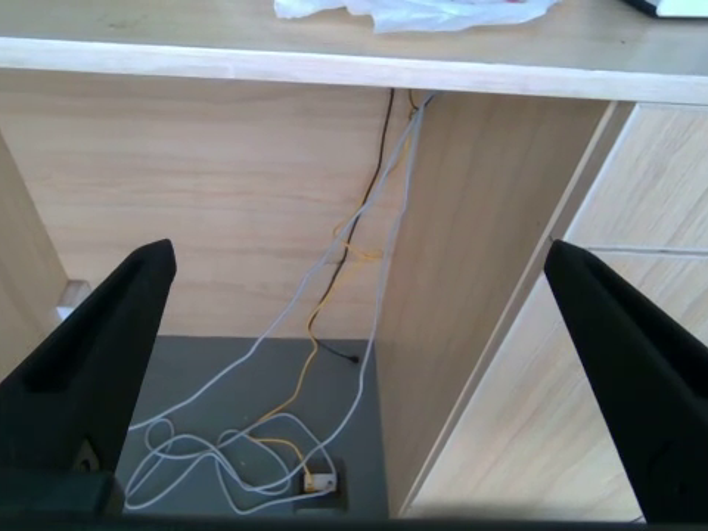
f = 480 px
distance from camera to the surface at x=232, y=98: 83 centimetres
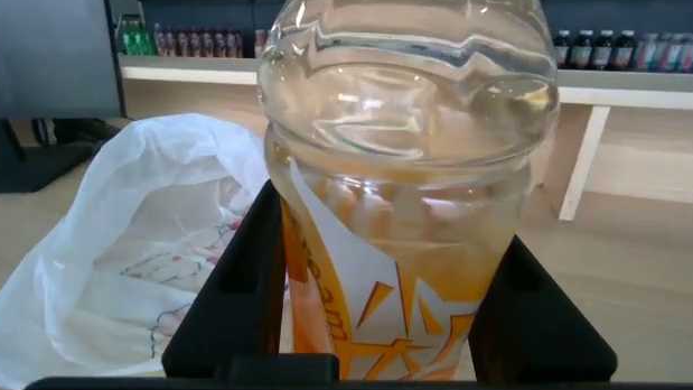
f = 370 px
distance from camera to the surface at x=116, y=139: 46 centimetres
